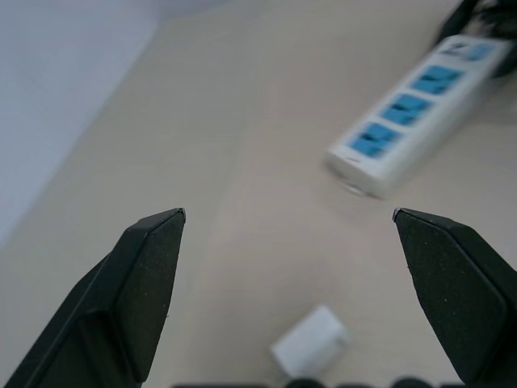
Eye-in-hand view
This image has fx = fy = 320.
- Range to the charger? Tell me briefly.
- It's about 8 inches away.
- What is the true length of the charger, not its size in pixels? Tell me briefly.
- 2 inches end to end.
